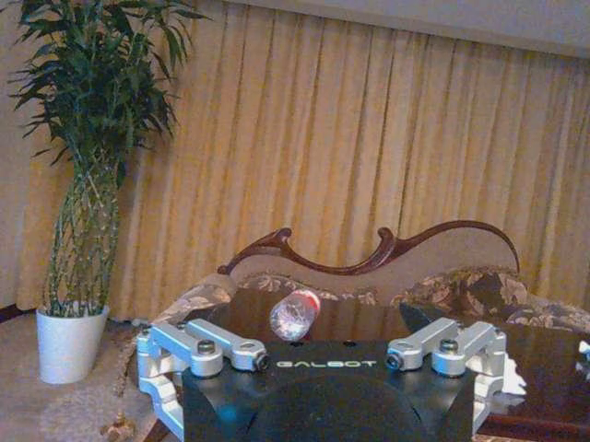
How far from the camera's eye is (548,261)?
2.582 meters

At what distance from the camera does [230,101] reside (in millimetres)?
2500

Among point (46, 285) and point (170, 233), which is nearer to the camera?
point (46, 285)

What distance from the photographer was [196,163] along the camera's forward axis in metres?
2.519

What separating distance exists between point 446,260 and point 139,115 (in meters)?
1.798

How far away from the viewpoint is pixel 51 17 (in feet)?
6.461

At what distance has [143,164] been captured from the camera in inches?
97.87

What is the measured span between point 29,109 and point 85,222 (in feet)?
3.469

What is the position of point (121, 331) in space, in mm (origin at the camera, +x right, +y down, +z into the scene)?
(-1199, 727, 2468)

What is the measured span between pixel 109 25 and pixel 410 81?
6.228ft

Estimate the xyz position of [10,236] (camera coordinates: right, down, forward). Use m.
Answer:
(-1.890, 0.068, 2.378)

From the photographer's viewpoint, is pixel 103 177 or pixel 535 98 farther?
pixel 535 98

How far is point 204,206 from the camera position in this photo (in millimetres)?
2546

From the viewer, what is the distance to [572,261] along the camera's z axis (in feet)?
8.661

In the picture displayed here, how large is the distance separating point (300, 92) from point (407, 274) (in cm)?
142.6

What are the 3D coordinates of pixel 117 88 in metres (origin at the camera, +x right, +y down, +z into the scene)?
(-0.871, -0.668, 1.754)

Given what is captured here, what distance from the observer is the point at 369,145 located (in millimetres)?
2513

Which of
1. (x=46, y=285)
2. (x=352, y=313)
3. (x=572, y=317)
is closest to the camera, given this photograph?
(x=352, y=313)

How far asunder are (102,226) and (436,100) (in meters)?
2.297

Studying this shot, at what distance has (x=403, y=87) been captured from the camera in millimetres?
2498

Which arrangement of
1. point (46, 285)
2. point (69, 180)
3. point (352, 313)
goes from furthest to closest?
point (69, 180)
point (46, 285)
point (352, 313)

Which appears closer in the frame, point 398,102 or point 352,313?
point 352,313

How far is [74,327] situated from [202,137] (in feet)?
4.608
